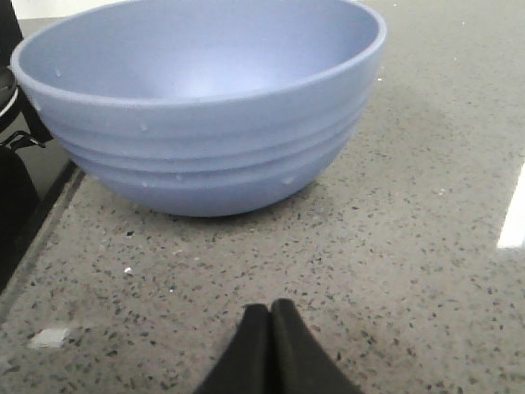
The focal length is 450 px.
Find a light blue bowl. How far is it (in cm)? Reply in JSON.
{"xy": [204, 111], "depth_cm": 13.2}
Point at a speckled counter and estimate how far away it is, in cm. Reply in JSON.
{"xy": [388, 278], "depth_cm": 17.4}
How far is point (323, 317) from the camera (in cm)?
16.1
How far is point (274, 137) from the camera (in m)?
0.14
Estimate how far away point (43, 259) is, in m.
0.19
